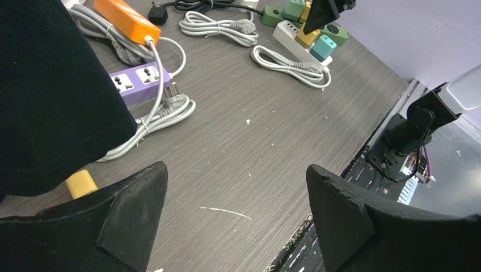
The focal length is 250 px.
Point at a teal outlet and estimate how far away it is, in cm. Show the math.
Pixel: (324, 46)
Edges: (315, 42), (330, 54)
Apparent span = √((330 − 315)² + (54 − 42)²) = 19 px
Actual span ≈ 4.3 cm
Depth = focal length × actual span ÷ apparent span = 250 × 4.3 ÷ 19 = 56.6 cm
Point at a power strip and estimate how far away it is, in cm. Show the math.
Pixel: (135, 80)
Edges: (132, 67), (142, 101)
Apparent span = √((142 − 132)² + (101 − 67)²) = 35 px
Actual span ≈ 5.7 cm
Depth = focal length × actual span ÷ apparent span = 250 × 5.7 ÷ 35 = 40.7 cm
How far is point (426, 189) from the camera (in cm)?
51.0
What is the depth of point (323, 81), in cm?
58.5
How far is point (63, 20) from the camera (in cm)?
12.2
